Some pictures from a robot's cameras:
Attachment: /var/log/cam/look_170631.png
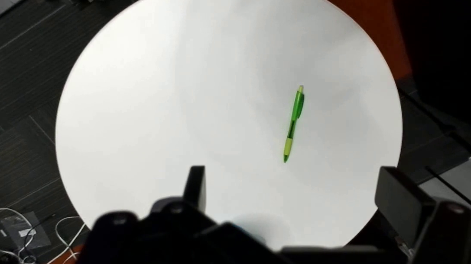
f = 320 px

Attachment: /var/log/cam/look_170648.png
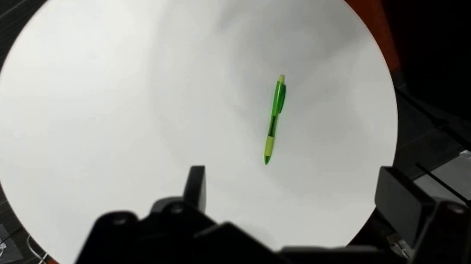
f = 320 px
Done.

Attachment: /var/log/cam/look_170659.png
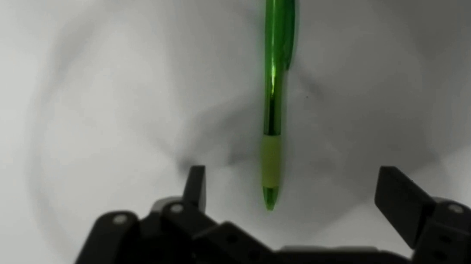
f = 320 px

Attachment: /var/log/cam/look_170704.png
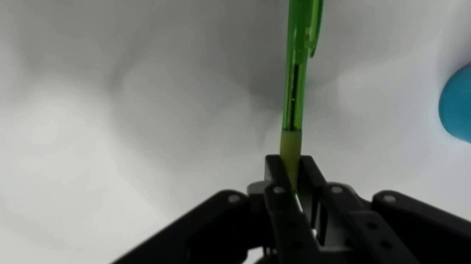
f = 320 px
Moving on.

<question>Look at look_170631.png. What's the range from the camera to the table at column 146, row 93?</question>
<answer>50.1 cm</answer>
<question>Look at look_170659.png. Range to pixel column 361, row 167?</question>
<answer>18.7 cm</answer>
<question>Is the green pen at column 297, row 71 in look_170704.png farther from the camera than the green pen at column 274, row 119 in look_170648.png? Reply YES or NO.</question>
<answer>NO</answer>
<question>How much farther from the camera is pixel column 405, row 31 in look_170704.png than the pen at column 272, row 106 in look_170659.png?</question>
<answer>7.2 cm</answer>
